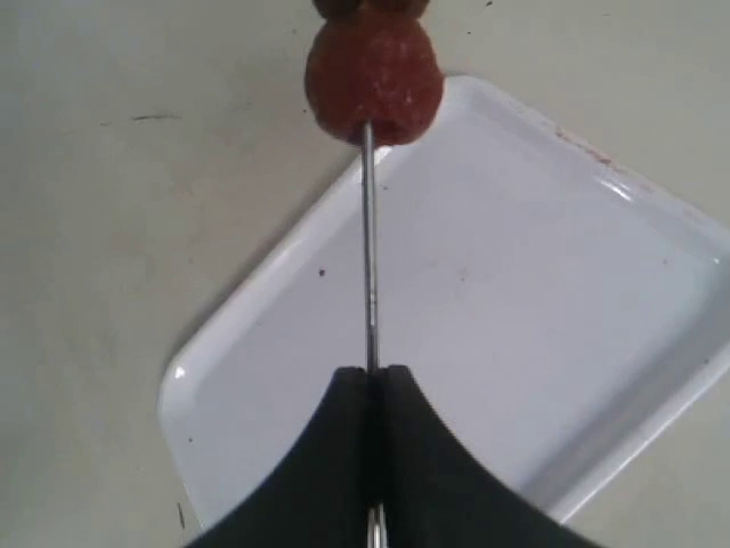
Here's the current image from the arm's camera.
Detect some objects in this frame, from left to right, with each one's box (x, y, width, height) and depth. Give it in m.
white tray: [159, 76, 571, 450], 0.242 m
red ball: [305, 9, 139, 137], 0.102 m

